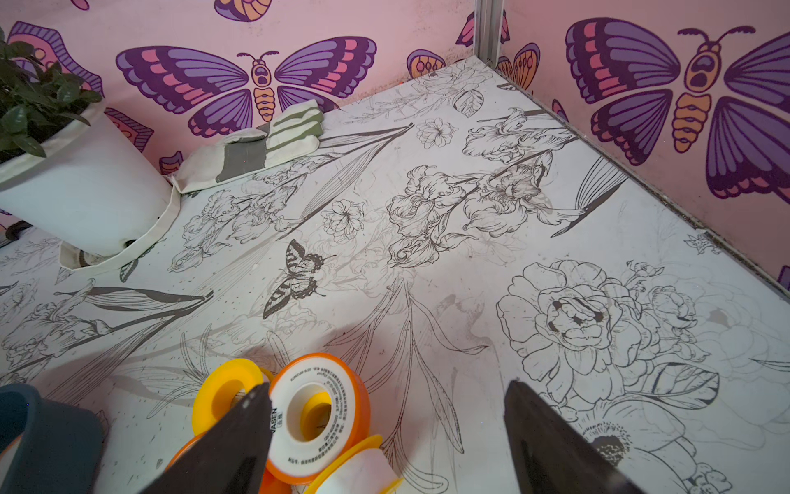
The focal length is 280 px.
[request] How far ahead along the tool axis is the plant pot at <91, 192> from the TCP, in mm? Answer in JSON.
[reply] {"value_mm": 246}
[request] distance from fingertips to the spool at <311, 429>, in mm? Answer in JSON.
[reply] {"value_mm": 149}
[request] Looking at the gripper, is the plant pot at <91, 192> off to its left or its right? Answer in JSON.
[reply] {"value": "left"}
